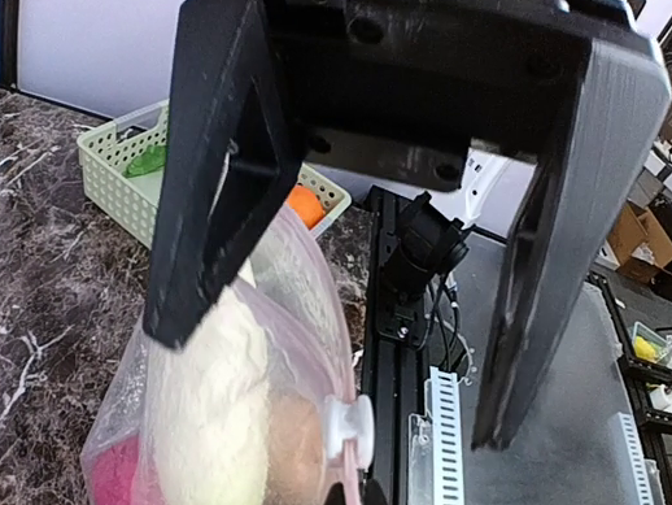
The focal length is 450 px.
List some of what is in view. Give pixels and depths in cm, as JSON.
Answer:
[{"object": "zipper", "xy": [354, 488], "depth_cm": 7.7}]

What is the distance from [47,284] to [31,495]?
0.22m

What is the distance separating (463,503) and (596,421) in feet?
0.98

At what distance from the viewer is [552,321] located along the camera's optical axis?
0.07 meters

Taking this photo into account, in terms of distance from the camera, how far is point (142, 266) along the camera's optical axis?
0.47 m

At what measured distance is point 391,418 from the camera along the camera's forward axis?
0.45 metres

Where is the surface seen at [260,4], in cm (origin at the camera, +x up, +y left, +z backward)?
(5.6, 1.7, -9.0)

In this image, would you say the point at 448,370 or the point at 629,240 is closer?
the point at 448,370

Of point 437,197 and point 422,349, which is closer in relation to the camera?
point 437,197

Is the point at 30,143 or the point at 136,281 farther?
the point at 30,143

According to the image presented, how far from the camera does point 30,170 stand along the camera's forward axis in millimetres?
496

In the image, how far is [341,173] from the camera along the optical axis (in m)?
0.75

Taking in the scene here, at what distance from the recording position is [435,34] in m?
0.09

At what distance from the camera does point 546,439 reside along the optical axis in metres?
0.51

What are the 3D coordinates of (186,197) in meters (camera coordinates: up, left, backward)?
(0.011, 0.030, -0.084)

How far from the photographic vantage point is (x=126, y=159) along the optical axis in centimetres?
54.6

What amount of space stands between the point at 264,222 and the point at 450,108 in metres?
0.06

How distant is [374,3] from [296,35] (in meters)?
0.03
